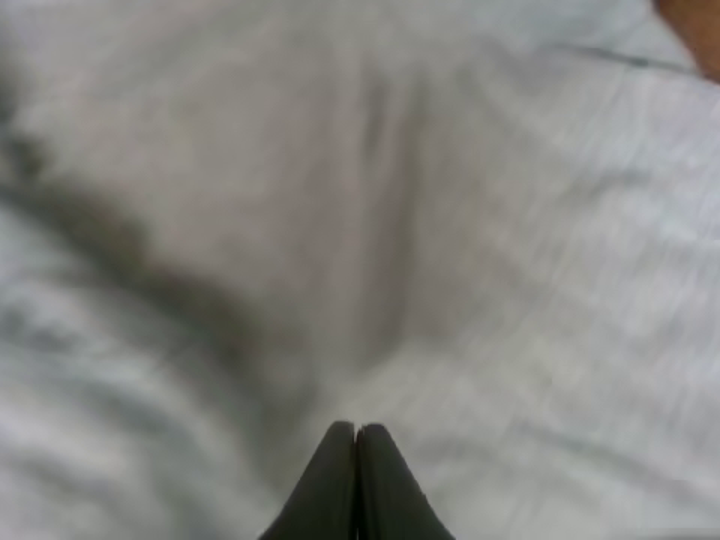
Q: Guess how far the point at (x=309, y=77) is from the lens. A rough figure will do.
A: 17 cm
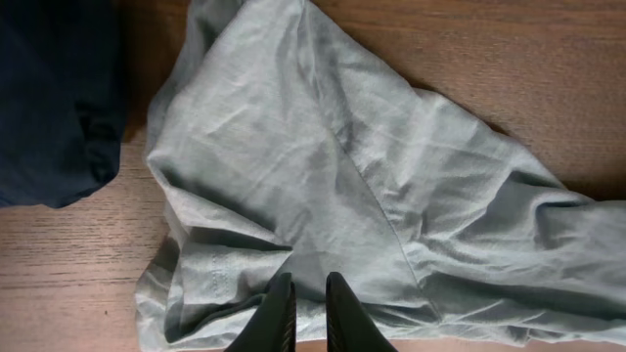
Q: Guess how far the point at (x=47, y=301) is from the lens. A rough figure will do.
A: 21 cm
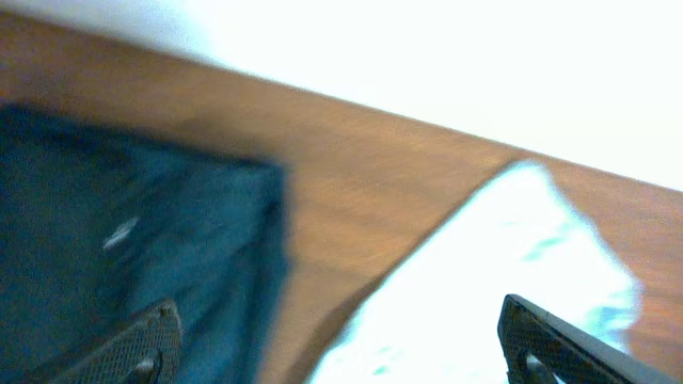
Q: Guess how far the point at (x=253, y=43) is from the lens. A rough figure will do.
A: 28 cm
